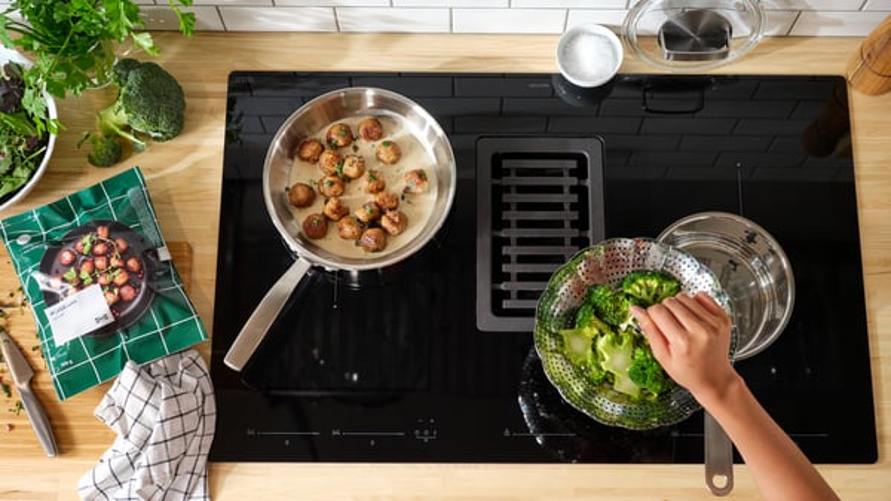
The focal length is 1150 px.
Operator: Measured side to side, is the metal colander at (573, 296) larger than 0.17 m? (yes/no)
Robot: Yes
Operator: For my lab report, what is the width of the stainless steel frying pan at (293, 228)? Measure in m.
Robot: 0.23
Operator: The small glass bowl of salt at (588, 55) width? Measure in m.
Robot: 0.09
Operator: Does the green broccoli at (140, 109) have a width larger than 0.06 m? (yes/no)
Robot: Yes
